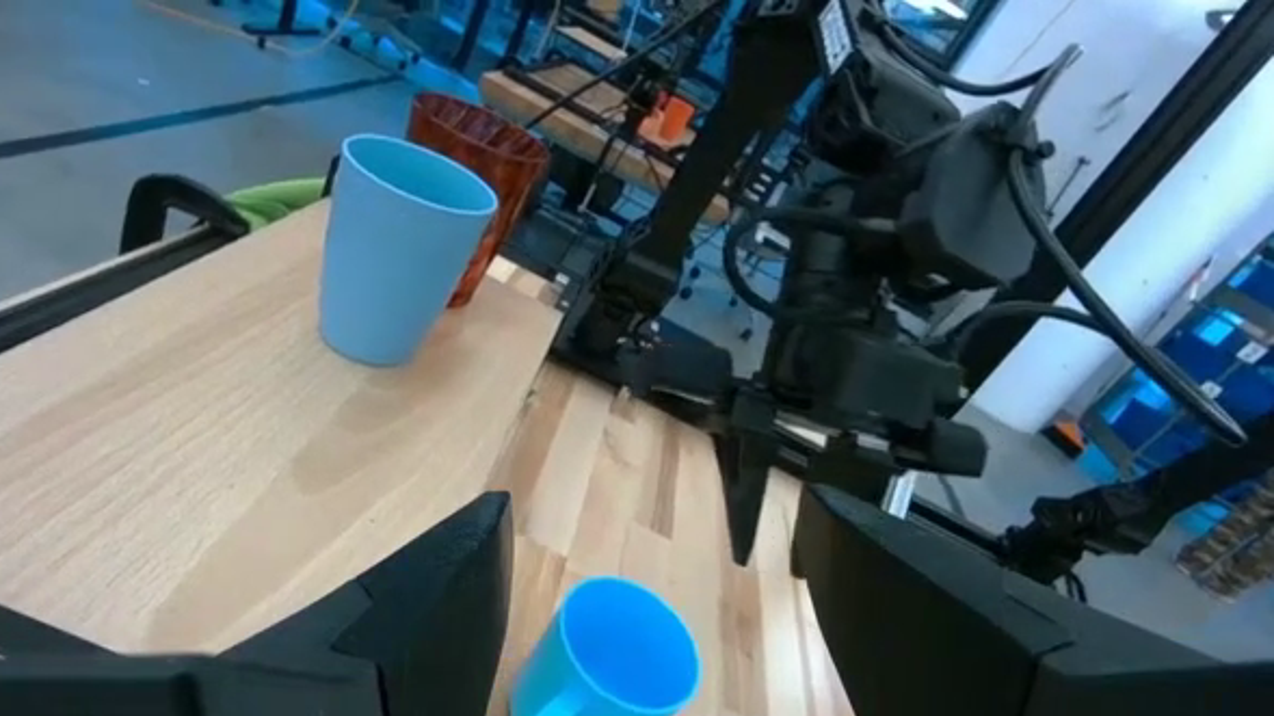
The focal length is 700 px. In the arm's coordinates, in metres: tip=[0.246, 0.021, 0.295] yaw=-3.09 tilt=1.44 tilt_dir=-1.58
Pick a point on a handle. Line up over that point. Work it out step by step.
Handle: at (561, 710)
Going straight down, the gripper lands: below the image
Error right in the image ≈ 0.083 m
Error up in the image ≈ 0.149 m
Image right, in the arm's axes = (cos(yaw), sin(yaw)) = (cos(-3.09), sin(-3.09)) = (-0.999, -0.052)
Image up, in the arm's axes = (-sin(yaw), cos(yaw)) = (0.052, -0.999)
Move = error right * image right + error up * image up = 0.083 * (-0.999, -0.052) + 0.149 * (0.052, -0.999) = (-0.075, -0.153) m
New position = tip + move = (0.246, 0.021) + (-0.075, -0.153) = (0.171, -0.132) m
Length of the move = sqrt((-0.075)^2 + (-0.153)^2) = 0.170 m
Lined up to begin with (within 0.02 m)? 0.170 >= 0.02, so no
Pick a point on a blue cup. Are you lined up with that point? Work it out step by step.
Blue cup: at (412, 202)
Going straight down, the gripper lands: below the image
Error right in the image ≈ -0.081 m
Error up in the image ≈ 0.237 m
Image right, in the arm's axes = (cos(yaw), sin(yaw)) = (cos(-3.09), sin(-3.09)) = (-0.999, -0.052)
Image up, in the arm's axes = (-sin(yaw), cos(yaw)) = (0.052, -0.999)
Move = error right * image right + error up * image up = -0.081 * (-0.999, -0.052) + 0.237 * (0.052, -0.999) = (0.093, -0.233) m
New position = tip + move = (0.246, 0.021) + (0.093, -0.233) = (0.339, -0.212) m
Length of the move = sqrt(0.093^2 + (-0.233)^2) = 0.251 m
Lined up (within 0.02 m)? 0.251 >= 0.02, so no
